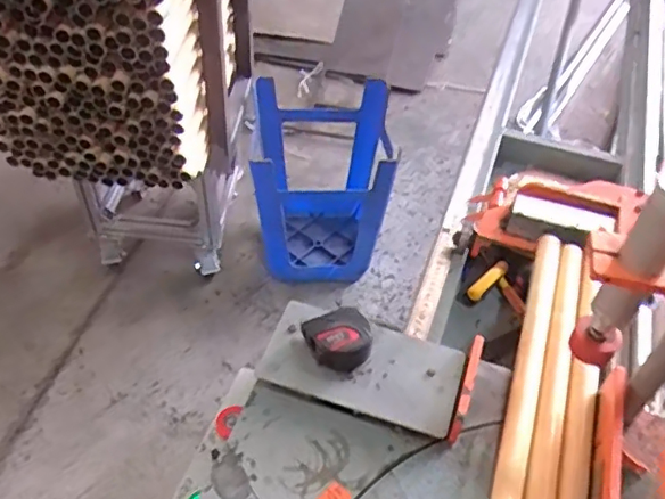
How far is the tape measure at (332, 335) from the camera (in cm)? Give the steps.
Endpoints: (302, 336), (372, 336)
Actual size ≈ 7.2 cm
Size in pixels = 372 − 302 = 70 px
Focal length ≈ 640 px
Distance from the camera = focal length × actual size / size in pixels = 640 × 7.2 / 70 = 65.8 cm
